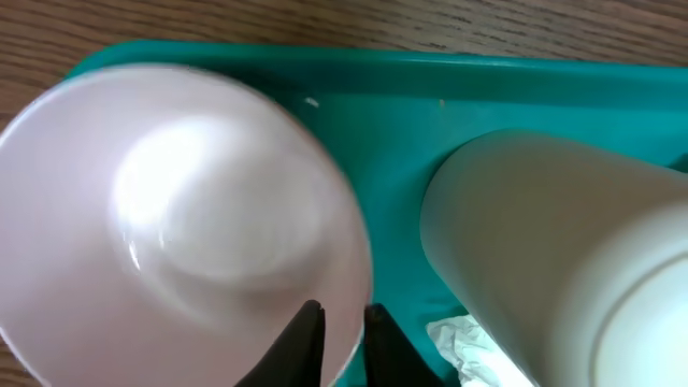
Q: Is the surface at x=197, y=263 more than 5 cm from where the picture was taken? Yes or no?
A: Yes.
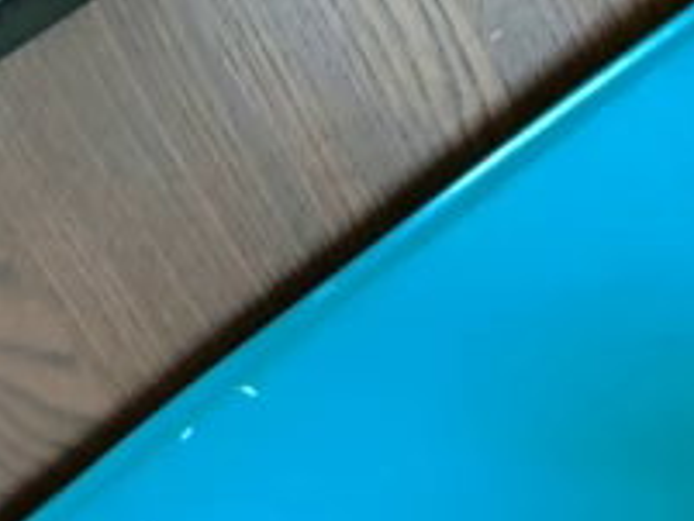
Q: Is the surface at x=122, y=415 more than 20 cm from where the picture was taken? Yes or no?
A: Yes.
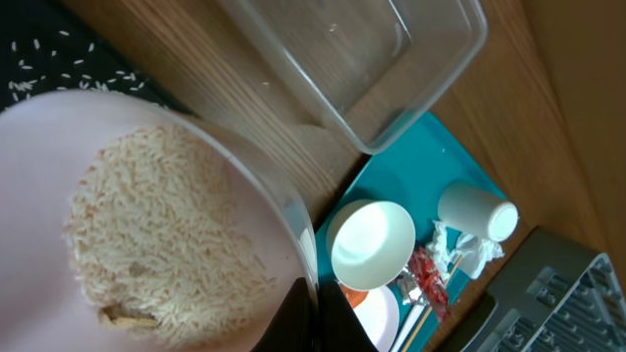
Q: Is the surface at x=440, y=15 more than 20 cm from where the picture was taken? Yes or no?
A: Yes.
